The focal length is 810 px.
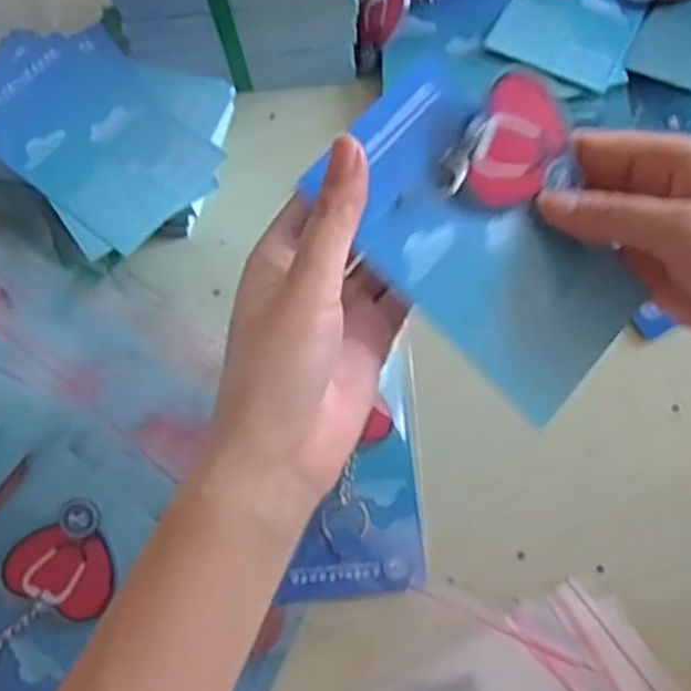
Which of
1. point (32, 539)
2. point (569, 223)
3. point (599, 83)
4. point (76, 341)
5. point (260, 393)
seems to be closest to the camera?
point (260, 393)

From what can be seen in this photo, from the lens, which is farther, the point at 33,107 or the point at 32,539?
the point at 33,107

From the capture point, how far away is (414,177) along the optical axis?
323 mm

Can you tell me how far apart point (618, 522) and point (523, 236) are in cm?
17.5

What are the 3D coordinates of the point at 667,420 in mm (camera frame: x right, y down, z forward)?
(176, 42, 430)

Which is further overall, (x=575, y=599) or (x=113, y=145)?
(x=113, y=145)

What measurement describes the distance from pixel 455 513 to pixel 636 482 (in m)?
0.10

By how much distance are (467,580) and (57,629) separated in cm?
19.8

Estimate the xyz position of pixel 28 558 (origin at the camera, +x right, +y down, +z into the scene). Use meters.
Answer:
(-0.146, 0.101, 0.379)

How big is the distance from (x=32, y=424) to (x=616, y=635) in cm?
30.3

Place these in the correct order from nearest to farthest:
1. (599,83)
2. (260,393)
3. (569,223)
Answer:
(260,393), (569,223), (599,83)

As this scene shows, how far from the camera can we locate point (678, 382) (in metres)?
0.44

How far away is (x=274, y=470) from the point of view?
28.2 cm

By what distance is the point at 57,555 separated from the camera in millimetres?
380

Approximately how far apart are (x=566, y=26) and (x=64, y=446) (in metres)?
0.39

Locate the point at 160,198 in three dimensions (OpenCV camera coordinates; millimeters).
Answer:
(-97, -75, 452)

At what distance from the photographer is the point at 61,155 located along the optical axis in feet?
1.52

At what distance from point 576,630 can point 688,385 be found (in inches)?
5.86

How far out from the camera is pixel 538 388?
0.32m

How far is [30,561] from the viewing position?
1.239 ft

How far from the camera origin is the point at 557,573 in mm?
400

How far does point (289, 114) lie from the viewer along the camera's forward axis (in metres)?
0.55

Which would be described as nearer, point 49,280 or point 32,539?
point 32,539
